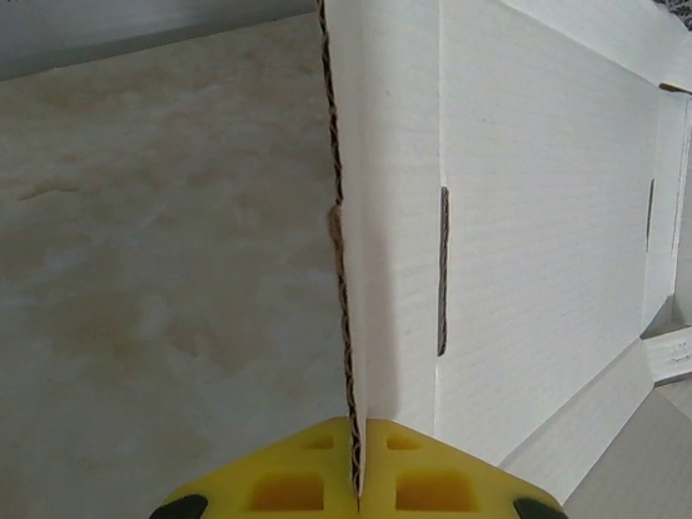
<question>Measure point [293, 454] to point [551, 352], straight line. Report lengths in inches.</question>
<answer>4.7 in</answer>
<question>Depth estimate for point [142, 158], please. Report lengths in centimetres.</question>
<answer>30.4 cm</answer>
